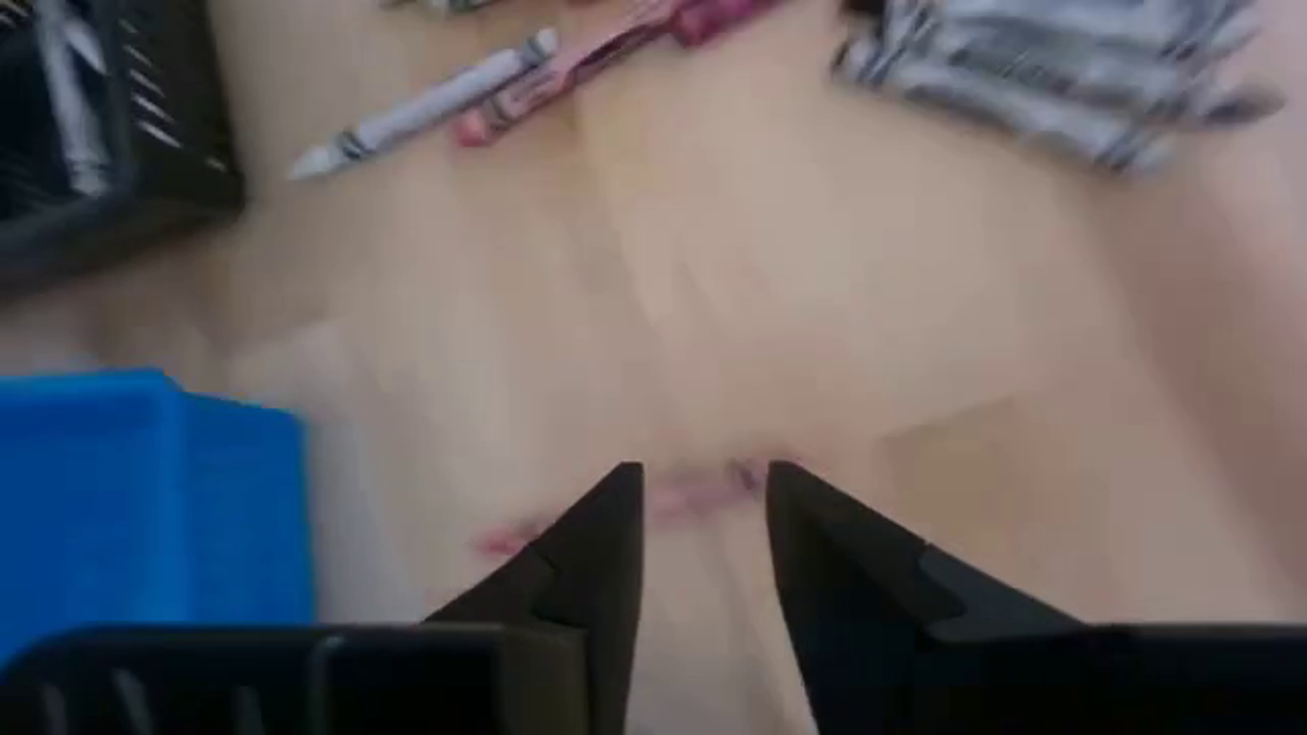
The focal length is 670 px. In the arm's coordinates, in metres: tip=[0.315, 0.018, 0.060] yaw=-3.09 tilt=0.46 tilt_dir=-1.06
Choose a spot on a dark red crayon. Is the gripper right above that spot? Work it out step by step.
Dark red crayon: pixel (695, 493)
Where the gripper would land: (748, 455)
Gap right in the image ≈ -0.013 m
Gap up in the image ≈ -0.009 m
Image right, in the arm's axes = (cos(yaw), sin(yaw)) = (cos(-3.09), sin(-3.09)) = (-0.999, -0.052)
Image up, in the arm's axes = (-sin(yaw), cos(yaw)) = (0.052, -0.999)
Move = gap right × image right + gap up × image up = -0.013 × (-0.999, -0.052) + (-0.009) × (0.052, -0.999) = (0.013, 0.010) m
Target = tip + move = (0.315, 0.018) + (0.013, 0.010) = (0.328, 0.028) m
Length of the move = √(0.013² + 0.010²) = 0.016 m
Lined up (within 0.02 m)? 0.016 < 0.02, so yes
